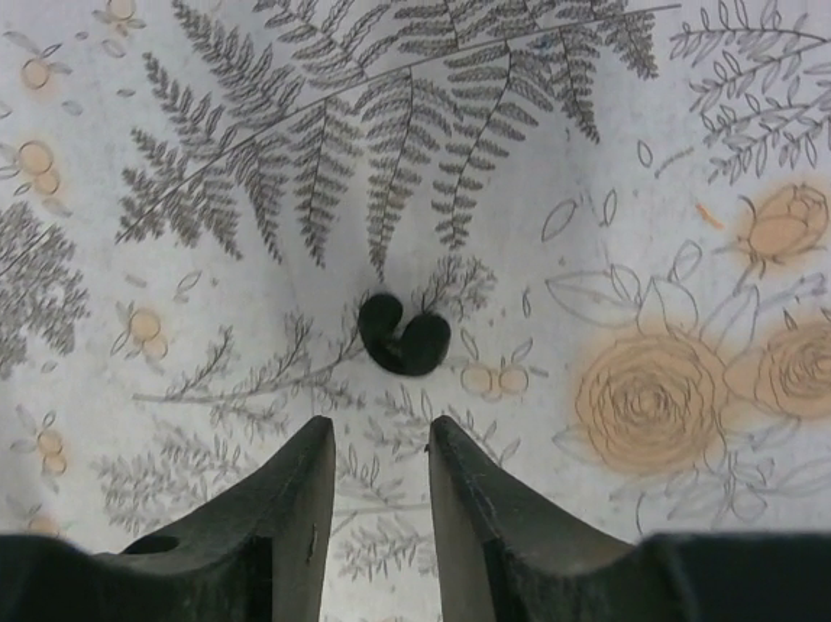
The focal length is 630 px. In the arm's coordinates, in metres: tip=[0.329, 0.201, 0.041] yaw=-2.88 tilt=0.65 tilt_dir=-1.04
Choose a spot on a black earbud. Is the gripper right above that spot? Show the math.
Black earbud: at (410, 355)
Going straight down, the gripper lands at: (408, 383)
Offset right in the image ≈ 0.000 m
Offset up in the image ≈ 0.009 m
Image right, in the arm's axes = (cos(yaw), sin(yaw)) = (cos(-2.88), sin(-2.88)) = (-0.966, -0.259)
Image up, in the arm's axes = (-sin(yaw), cos(yaw)) = (0.259, -0.966)
Move = offset right × image right + offset up × image up = 0.000 × (-0.966, -0.259) + 0.009 × (0.259, -0.966) = (0.002, -0.009) m
Target = tip + move = (0.329, 0.201) + (0.002, -0.009) = (0.331, 0.192) m
Length of the move = √(0.002² + (-0.009)²) = 0.009 m
Lined up (within 0.02 m)? 0.009 < 0.02, so yes
